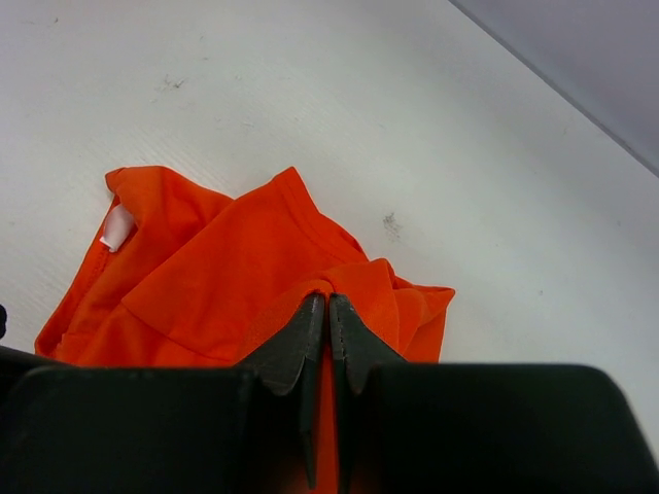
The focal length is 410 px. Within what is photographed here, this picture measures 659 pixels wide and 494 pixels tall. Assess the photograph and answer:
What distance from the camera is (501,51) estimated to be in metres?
0.416

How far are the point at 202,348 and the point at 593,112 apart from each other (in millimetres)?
476

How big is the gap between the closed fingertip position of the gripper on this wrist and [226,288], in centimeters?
11.1

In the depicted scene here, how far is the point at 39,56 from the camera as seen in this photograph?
0.914 ft

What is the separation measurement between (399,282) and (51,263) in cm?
22.5

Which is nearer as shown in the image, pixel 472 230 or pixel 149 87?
pixel 149 87

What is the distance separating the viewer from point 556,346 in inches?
12.67

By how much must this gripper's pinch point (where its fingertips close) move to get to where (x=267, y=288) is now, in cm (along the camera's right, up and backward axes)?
(-3.6, -0.6, -10.1)

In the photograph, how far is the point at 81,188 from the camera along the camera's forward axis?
259 millimetres

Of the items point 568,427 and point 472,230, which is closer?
point 568,427

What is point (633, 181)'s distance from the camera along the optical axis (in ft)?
1.345

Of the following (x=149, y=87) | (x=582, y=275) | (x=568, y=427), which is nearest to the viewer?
(x=568, y=427)

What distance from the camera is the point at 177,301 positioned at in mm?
229

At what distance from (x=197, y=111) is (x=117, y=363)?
0.183m

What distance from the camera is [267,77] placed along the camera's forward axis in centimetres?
32.6

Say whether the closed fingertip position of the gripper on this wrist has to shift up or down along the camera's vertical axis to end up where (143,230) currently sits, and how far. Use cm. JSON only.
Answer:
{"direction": "up", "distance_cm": 3.0}

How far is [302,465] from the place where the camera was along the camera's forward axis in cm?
6.5

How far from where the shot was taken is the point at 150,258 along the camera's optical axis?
0.239 metres

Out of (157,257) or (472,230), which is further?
(472,230)

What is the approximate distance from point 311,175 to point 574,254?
244 mm

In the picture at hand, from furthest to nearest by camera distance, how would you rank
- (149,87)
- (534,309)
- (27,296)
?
1. (534,309)
2. (149,87)
3. (27,296)

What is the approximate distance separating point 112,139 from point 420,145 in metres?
0.238

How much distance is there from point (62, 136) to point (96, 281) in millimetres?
108

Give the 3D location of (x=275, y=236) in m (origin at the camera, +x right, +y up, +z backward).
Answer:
(-0.033, 0.006, -0.264)

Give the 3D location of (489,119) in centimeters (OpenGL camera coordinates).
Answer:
(15.4, 11.8, -38.0)

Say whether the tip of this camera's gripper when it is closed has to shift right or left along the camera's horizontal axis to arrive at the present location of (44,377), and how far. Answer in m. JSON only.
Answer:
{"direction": "left", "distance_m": 0.024}

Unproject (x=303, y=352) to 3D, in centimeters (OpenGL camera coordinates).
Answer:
(-0.5, -2.3, -8.8)
